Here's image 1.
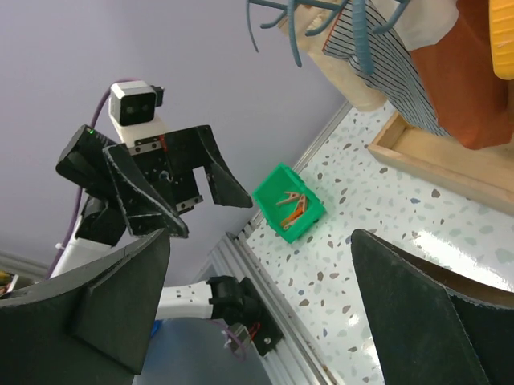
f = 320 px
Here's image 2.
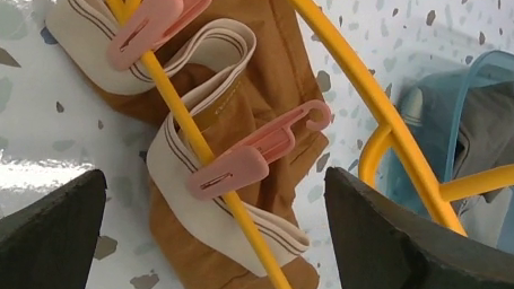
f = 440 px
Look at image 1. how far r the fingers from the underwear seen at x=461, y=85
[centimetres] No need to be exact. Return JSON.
{"estimate_cm": 32}

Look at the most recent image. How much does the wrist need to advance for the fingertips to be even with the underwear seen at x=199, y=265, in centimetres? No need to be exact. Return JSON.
{"estimate_cm": 2}

